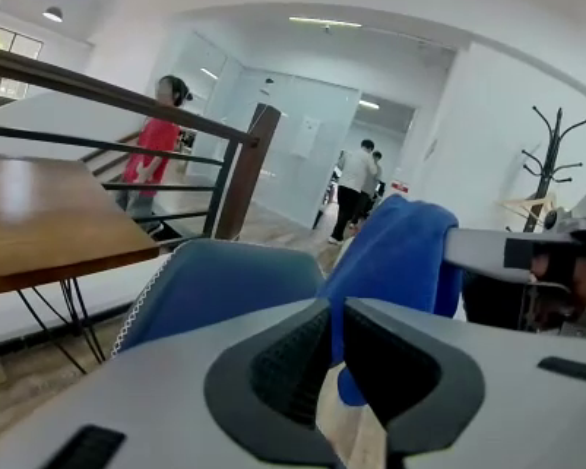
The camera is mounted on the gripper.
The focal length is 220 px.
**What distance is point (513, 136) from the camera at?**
79.5 cm

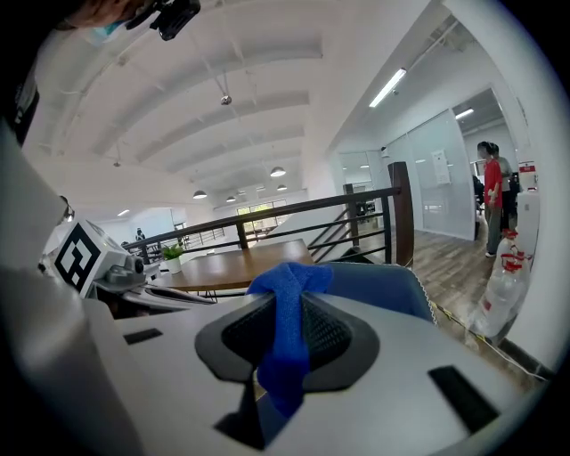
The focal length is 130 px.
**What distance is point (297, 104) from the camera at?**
275.7 cm

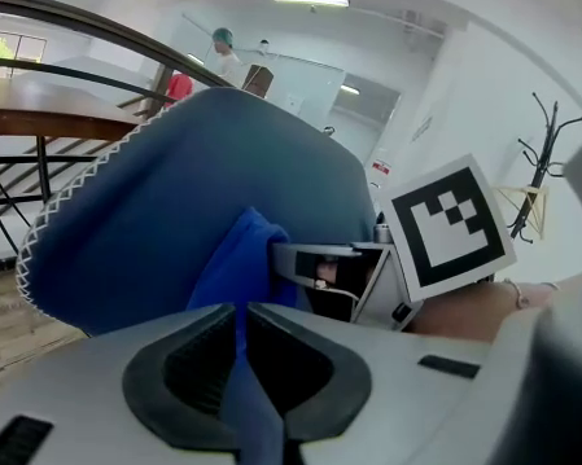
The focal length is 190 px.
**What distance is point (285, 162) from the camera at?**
20.6 cm

